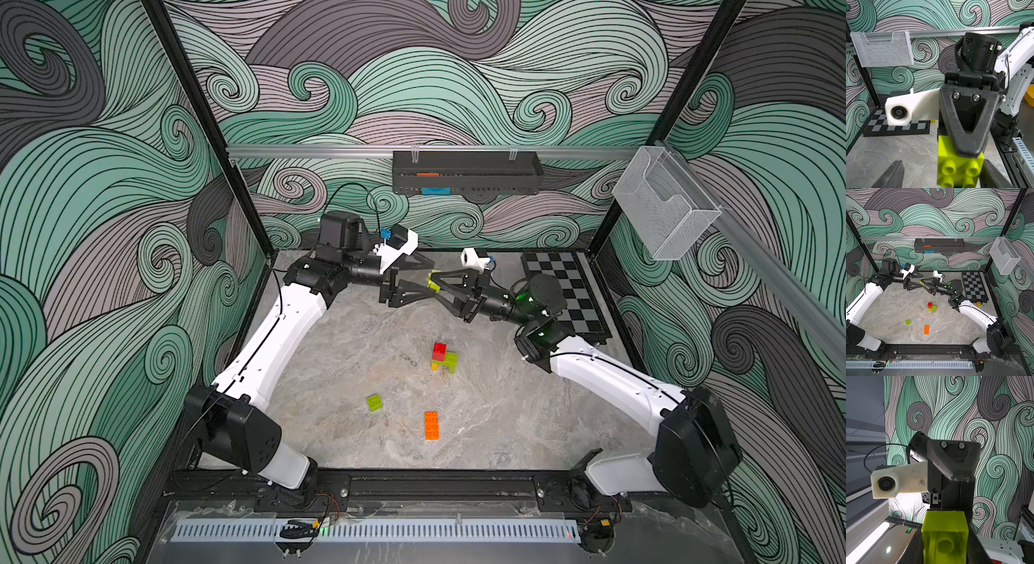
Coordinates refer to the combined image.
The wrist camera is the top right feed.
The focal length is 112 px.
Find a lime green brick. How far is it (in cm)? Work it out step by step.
Pixel: (959, 172)
Endpoints: (937, 162), (982, 166)
Span in the image = √((982 - 937)² + (166 - 162)²) = 45 px
Physical span ≈ 3.2 cm
Depth = focal length · physical span / span in the image = 112 · 3.2 / 45 = 8.0 cm
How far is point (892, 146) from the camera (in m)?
0.547
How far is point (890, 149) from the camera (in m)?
0.535
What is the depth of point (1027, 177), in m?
0.419
